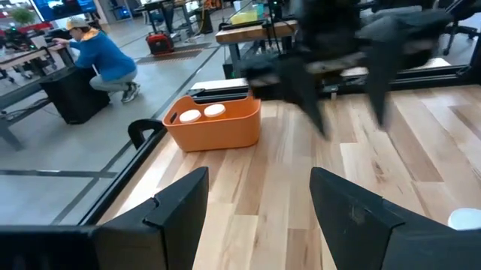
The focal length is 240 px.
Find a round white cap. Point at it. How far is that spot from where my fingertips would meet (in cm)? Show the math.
Where the fingertips would meet: at (264, 179), depth ≈ 11.0 cm
Round white cap: at (191, 115), depth ≈ 52.3 cm
Forward = object depth − fingertip depth = 52.3 − 11.0 = 41.3 cm
Right of the fingertips ≈ -11.9 cm
Down from the fingertips ≈ -6.5 cm
Straight-line distance = √(forward² + right² + down²) = √(41.3² + (-11.9)² + (-6.5)²) = 43.5 cm
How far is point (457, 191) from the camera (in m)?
0.329
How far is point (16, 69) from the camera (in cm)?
298.1
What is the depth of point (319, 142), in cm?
47.3
